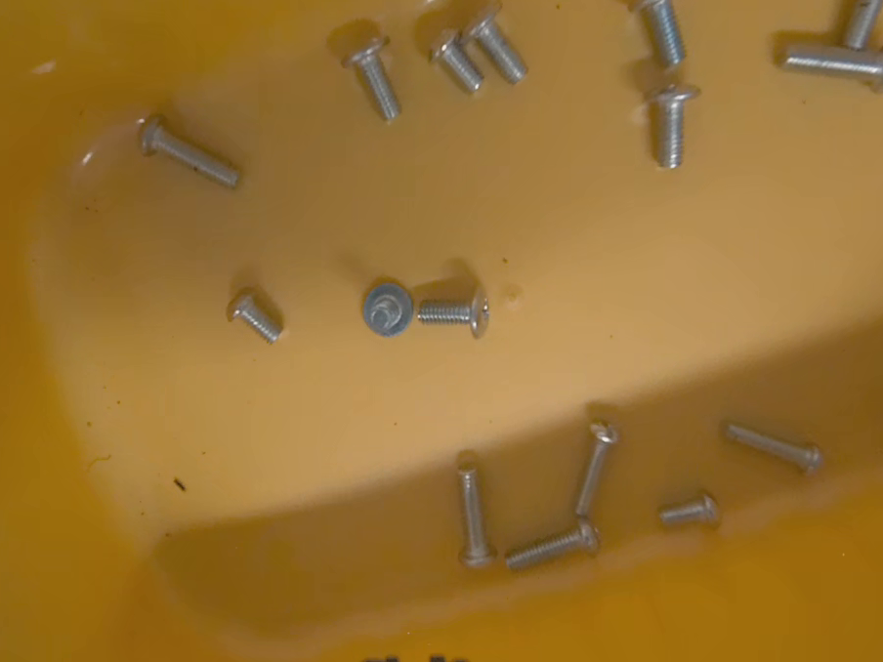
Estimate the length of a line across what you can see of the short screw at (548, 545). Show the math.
Real span: about 2.3 cm
Edges: (505, 555), (597, 534)
Span in pixels = sqrt((597 - 505)^2 + (555 - 534)^2) = 94 px
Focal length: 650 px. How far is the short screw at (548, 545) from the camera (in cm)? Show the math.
Depth = focal length * real span / span in pixels = 650 * 2.3 / 94 = 15.9 cm
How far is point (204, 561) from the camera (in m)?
0.169
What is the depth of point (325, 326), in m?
0.156
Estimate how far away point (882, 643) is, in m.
0.125
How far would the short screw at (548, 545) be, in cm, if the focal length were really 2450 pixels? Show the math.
Depth = focal length * real span / span in pixels = 2450 * 2.3 / 94 = 59.9 cm
